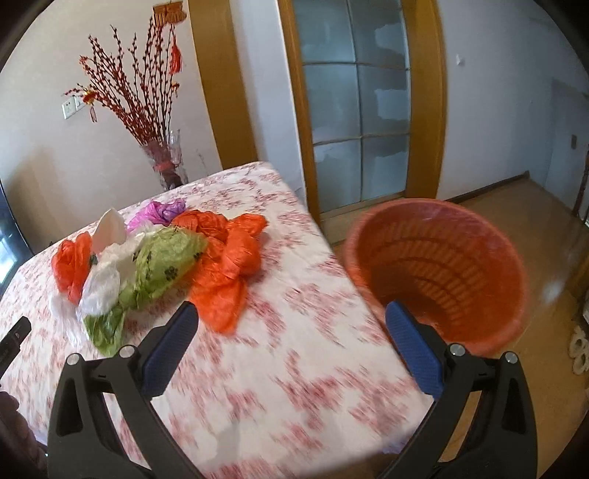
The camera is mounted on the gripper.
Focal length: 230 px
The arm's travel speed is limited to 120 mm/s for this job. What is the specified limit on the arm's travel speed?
The arm's travel speed is limited to 120 mm/s.
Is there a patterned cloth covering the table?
Yes, there is.
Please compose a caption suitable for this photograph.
Robotic grippers face a table of colourful crumpled bags beside a large orange container.
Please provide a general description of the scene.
A table with a white and pink floral covering holds several crumpled plastic bags in orange, green, white and purple, along with a vase of red-budded branches. A large round orange container stands to the right of the table, and a door with frosted glass panels and a wooden frame is visible behind. Parts of black grippers with blue pads extend into the view from the bottom edge.
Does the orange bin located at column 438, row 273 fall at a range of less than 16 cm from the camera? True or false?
False.
